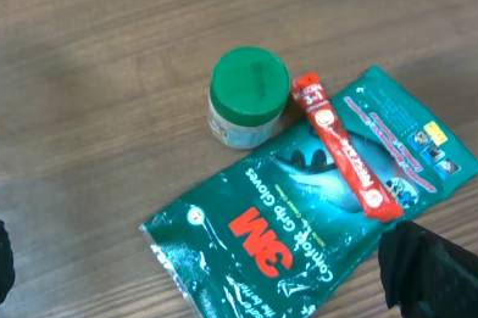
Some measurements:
(1) In pixel coordinates with the origin at the top-left and y increasing downward, which has the smaller y value: the green lid or the green pouch?
Solution: the green lid
(2) Answer false or true: in the wrist camera view, the gripper is to the right of the green lid.
Solution: false
